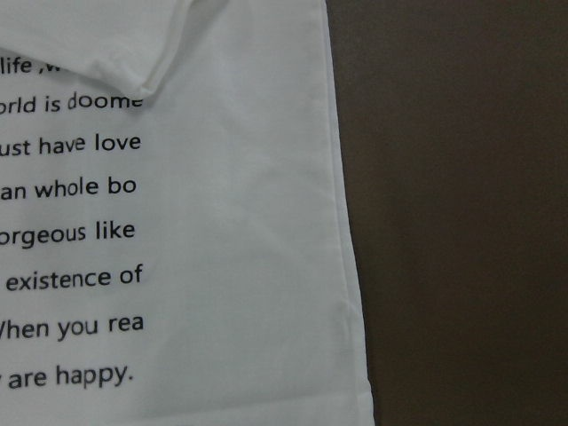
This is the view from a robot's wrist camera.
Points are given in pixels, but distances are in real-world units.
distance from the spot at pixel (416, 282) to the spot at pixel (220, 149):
4.7 in.
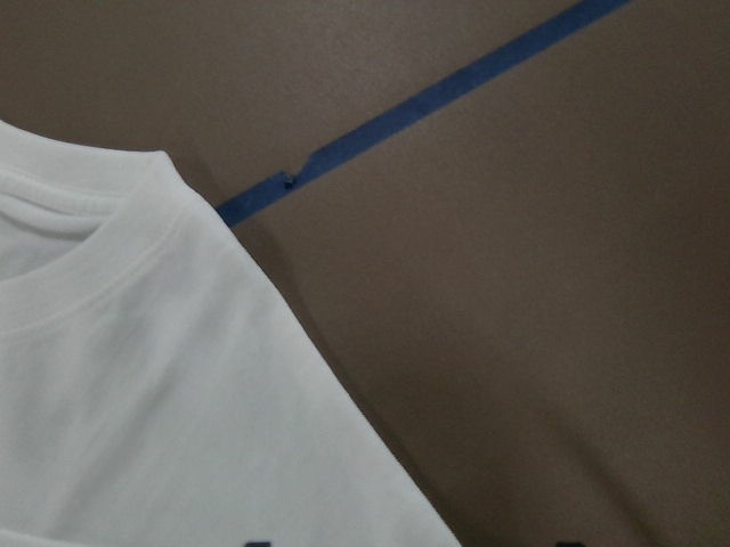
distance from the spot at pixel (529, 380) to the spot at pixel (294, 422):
3.2 in.
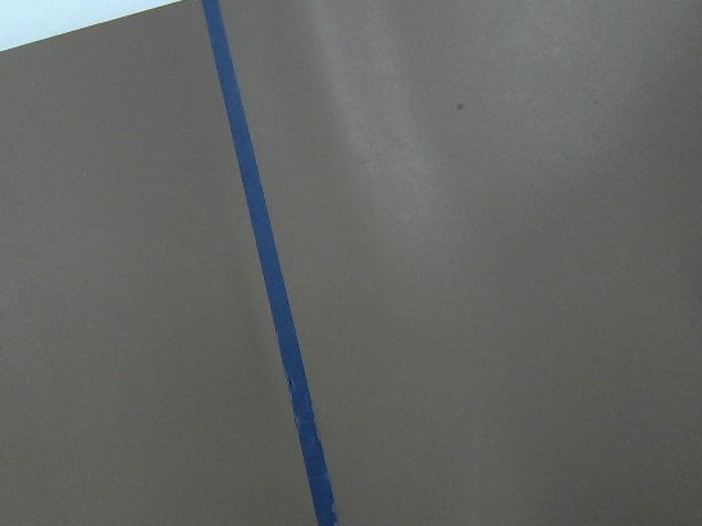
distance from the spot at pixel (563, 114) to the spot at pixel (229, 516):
10.6 in.
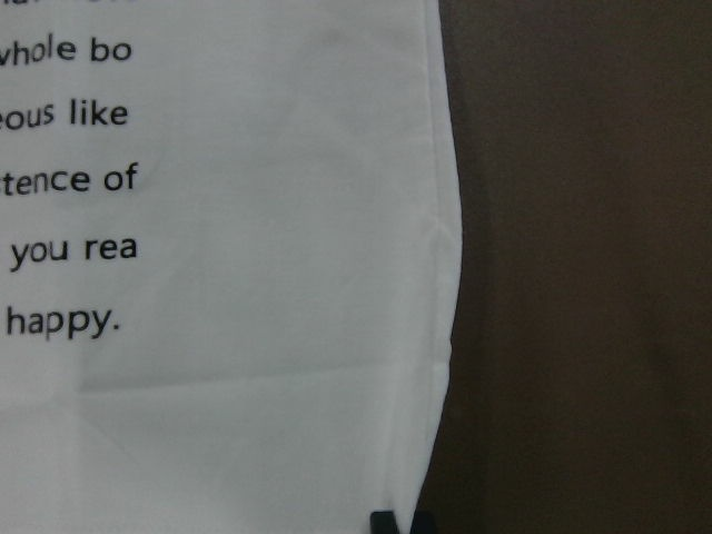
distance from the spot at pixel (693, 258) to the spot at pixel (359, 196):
4.3 in.
